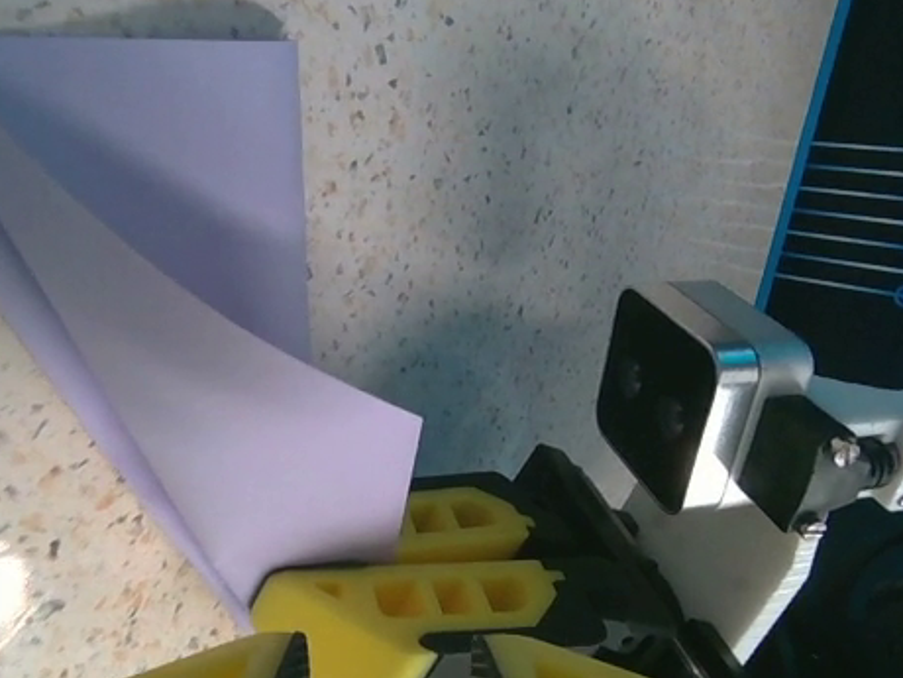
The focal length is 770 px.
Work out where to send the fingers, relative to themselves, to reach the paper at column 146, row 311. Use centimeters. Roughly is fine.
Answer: 4 left / 3 up / 5 forward
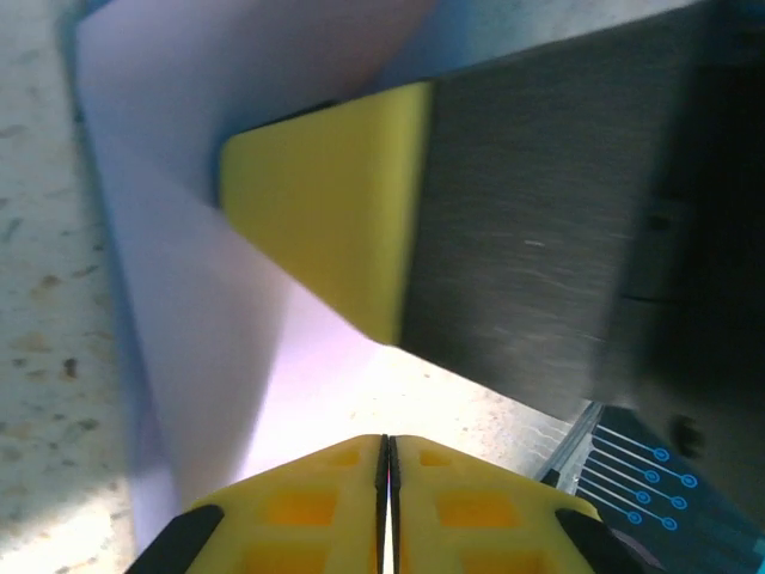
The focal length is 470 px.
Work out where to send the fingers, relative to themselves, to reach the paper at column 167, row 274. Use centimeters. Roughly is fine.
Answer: 4 left / 4 up / 1 forward
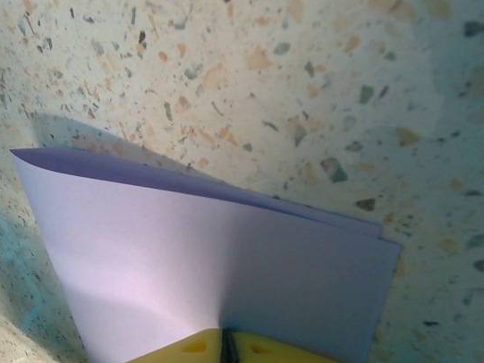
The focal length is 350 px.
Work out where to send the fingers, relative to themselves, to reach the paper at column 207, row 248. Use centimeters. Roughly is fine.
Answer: 1 left / 3 up / 0 back
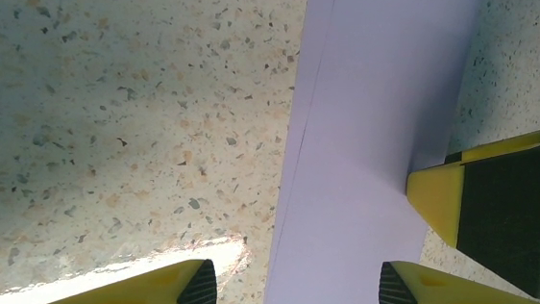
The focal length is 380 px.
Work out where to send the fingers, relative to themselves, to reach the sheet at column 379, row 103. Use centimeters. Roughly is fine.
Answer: 4 right / 0 up / 11 forward
